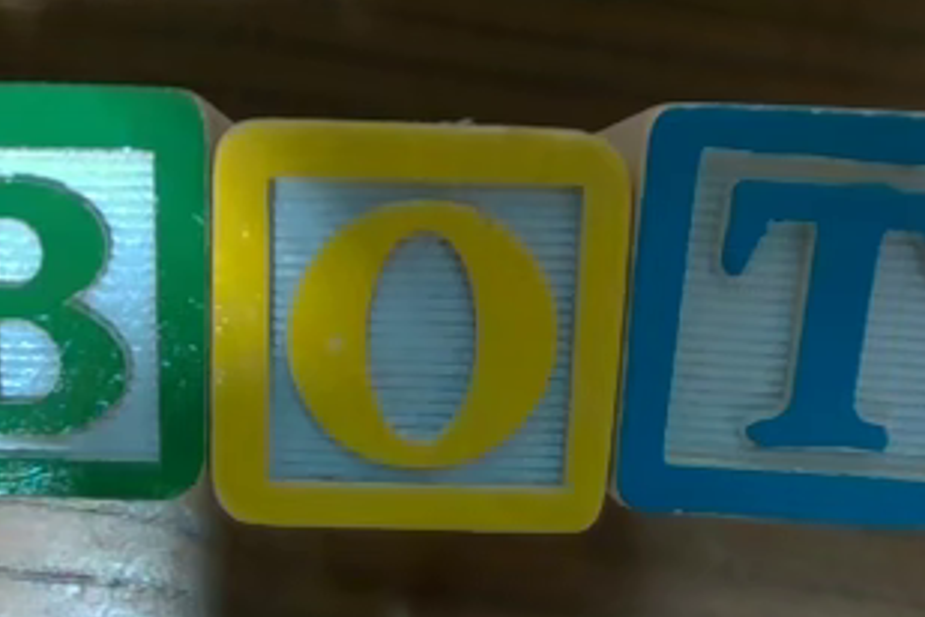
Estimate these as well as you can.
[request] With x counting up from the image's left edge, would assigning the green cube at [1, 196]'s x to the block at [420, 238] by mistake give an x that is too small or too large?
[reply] too small
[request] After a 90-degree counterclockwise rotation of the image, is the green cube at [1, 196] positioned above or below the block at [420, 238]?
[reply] below
